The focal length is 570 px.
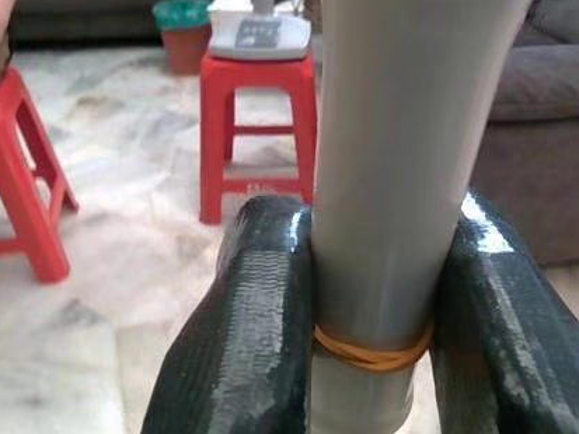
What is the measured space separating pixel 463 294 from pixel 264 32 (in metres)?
1.25

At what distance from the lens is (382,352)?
87mm

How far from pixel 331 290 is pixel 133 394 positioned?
3.425 feet

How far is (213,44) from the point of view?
1.23 metres

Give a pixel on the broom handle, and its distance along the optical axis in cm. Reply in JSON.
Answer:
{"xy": [400, 135], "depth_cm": 6.4}

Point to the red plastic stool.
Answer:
(255, 125)

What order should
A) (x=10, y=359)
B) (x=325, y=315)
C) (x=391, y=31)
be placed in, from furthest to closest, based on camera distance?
(x=10, y=359)
(x=325, y=315)
(x=391, y=31)

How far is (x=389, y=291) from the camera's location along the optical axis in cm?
7.9

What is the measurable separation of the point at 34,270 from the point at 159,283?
266 mm

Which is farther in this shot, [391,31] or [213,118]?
[213,118]

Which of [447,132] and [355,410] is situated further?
[355,410]

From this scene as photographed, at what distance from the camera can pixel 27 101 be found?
1.30m

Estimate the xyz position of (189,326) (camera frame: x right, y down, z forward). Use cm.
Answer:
(-1.1, 1.2, 6.7)

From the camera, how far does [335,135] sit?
6.9 centimetres

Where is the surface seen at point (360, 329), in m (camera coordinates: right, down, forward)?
(0.010, 0.016, 0.084)

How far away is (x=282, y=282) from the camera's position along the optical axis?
0.07 meters

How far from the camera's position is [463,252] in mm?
77

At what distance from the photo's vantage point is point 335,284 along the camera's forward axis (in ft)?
0.27
